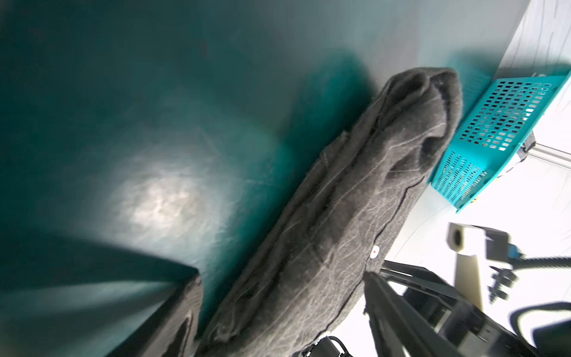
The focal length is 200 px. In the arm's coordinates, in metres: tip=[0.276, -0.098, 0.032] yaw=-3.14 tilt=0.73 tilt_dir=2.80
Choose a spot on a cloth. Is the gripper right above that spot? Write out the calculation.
Cloth: pixel (296, 290)
Going straight down, the gripper lands at: (282, 290)
Offset right in the picture ~ 0.004 m
Offset up in the picture ~ 0.004 m
Picture right, in the arm's axes = (cos(yaw), sin(yaw)) = (cos(-3.14), sin(-3.14)) = (-1.000, -0.002)
Picture up, in the arm's axes = (-sin(yaw), cos(yaw)) = (0.002, -1.000)
Move = offset right * picture right + offset up * picture up = 0.004 * (-1.000, -0.002) + 0.004 * (0.002, -1.000) = (-0.004, -0.004) m
Target = tip + move = (0.276, -0.098) + (-0.004, -0.004) = (0.272, -0.102) m
Distance to move = sqrt((-0.004)**2 + (-0.004)**2) = 0.006 m
Lined up (within 0.02 m)? 0.006 < 0.02, so yes
